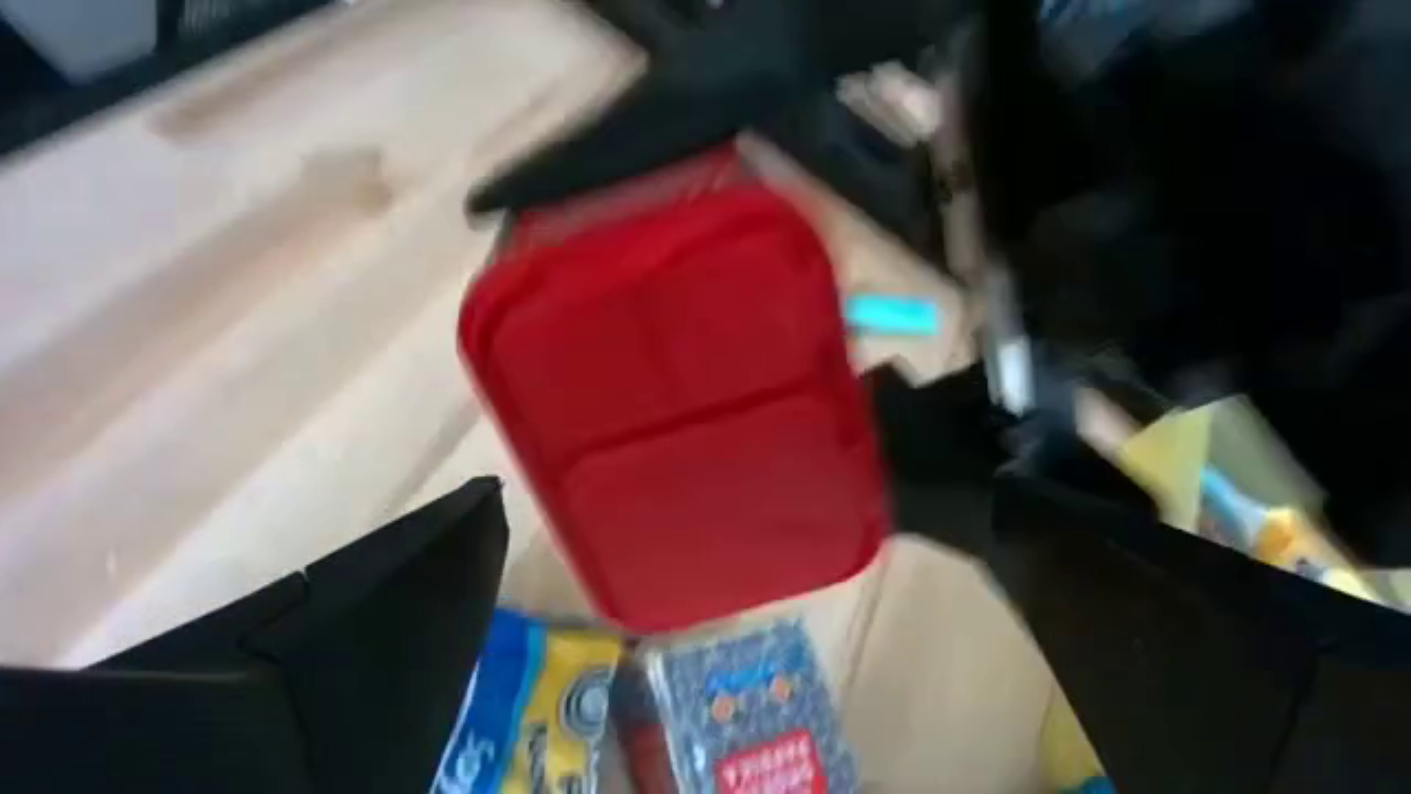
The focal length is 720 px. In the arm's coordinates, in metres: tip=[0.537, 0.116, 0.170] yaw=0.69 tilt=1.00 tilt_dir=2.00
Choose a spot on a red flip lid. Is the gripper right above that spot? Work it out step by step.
Red flip lid: pixel (653, 349)
Where the gripper would land: (770, 517)
Gap right in the picture ≈ -0.027 m
Gap up in the picture ≈ 0.010 m
Picture right, in the arm's axes = (cos(yaw), sin(yaw)) = (cos(0.69), sin(0.69)) = (0.771, 0.637)
Picture up, in the arm's axes = (-sin(yaw), cos(yaw)) = (-0.637, 0.771)
Move = gap right * picture right + gap up * picture up = -0.027 * (0.771, 0.637) + 0.010 * (-0.637, 0.771) = (-0.027, -0.009) m
Target = tip + move = (0.537, 0.116) + (-0.027, -0.009) = (0.510, 0.107) m
Length of the move = sqrt((-0.027)^2 + (-0.009)^2) = 0.028 m
Lined up (within 0.02 m)? 0.028 >= 0.02, so no
